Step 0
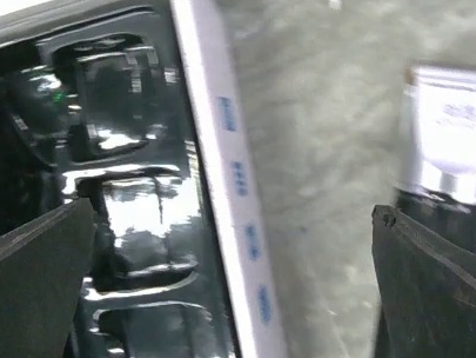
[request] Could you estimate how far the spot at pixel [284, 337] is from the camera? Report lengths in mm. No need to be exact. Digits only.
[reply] 265
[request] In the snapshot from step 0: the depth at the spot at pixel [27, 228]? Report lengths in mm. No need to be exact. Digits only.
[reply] 120
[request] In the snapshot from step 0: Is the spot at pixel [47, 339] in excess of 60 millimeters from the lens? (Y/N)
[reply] Y
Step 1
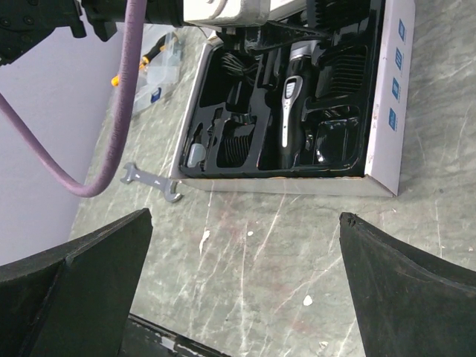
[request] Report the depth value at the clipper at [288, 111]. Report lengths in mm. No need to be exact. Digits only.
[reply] 325
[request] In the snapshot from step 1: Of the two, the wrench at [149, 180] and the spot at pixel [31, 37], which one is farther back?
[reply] wrench at [149, 180]
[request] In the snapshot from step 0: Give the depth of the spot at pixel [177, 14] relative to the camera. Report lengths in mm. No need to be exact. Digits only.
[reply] 206
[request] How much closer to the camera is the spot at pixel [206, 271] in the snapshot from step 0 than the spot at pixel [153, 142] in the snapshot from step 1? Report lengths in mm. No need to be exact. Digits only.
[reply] 408
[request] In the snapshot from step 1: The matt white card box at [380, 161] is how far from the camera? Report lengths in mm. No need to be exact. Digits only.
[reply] 244
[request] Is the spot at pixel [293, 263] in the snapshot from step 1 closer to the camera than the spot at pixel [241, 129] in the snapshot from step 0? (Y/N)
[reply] N
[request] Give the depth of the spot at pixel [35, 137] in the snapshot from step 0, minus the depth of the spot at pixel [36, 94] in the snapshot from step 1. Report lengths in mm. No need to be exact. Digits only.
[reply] -548
